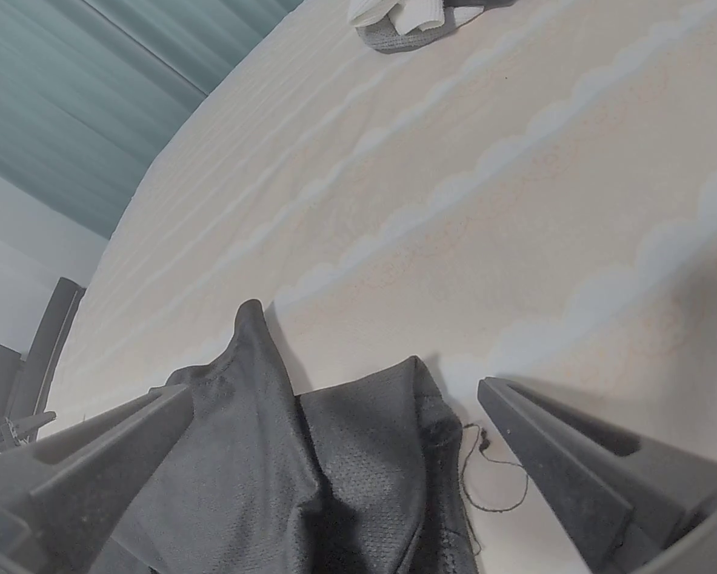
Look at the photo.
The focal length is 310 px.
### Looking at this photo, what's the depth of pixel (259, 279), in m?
0.22 meters.

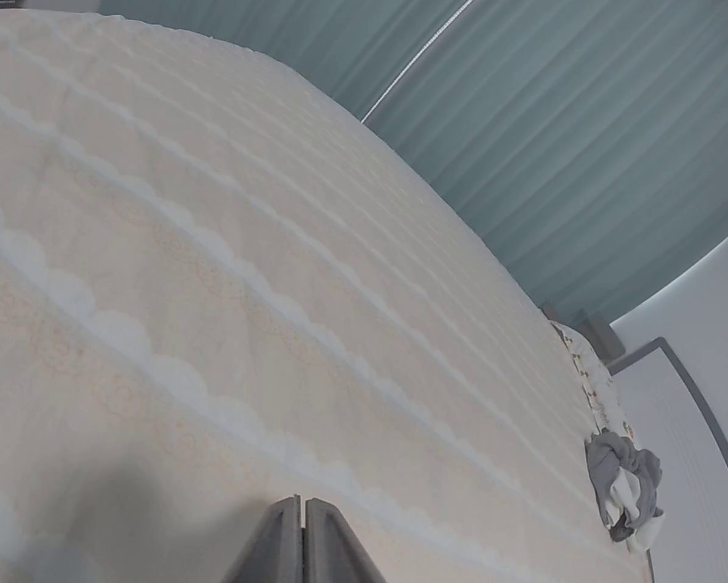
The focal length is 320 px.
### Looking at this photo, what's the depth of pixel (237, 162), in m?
0.26 meters.

